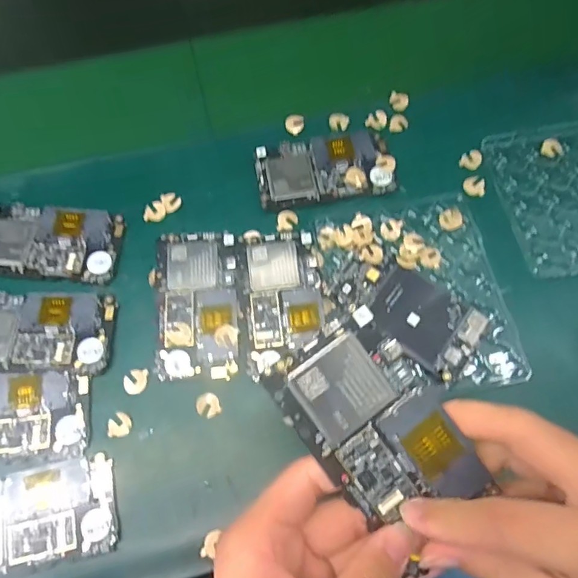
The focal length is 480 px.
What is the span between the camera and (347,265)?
39.9cm

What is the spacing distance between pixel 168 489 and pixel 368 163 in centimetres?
32.2

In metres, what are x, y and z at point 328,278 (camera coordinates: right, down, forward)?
(0.033, -0.009, 0.396)

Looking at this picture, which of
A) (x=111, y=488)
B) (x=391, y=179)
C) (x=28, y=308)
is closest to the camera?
(x=111, y=488)

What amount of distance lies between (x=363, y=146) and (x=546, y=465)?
0.319 m

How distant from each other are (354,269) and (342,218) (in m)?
0.052

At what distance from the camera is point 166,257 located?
405 millimetres

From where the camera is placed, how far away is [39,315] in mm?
384

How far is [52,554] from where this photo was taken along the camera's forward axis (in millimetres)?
327

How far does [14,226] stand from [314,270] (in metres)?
0.263

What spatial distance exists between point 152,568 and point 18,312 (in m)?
0.220

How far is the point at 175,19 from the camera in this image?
114.0 centimetres

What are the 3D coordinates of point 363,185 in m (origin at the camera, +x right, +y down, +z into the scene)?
(0.068, -0.095, 0.434)

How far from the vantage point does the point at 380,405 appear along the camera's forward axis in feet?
0.793

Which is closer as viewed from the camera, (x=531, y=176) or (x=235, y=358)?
(x=235, y=358)

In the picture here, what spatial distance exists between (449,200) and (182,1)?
3.246ft

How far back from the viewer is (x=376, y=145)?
449mm

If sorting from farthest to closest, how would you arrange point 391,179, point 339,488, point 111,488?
point 391,179 → point 111,488 → point 339,488

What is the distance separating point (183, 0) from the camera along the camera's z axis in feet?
3.654

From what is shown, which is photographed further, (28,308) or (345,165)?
(345,165)

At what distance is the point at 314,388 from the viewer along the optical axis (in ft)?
0.783

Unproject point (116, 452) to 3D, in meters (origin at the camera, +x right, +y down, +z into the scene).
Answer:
(-0.128, 0.122, 0.354)
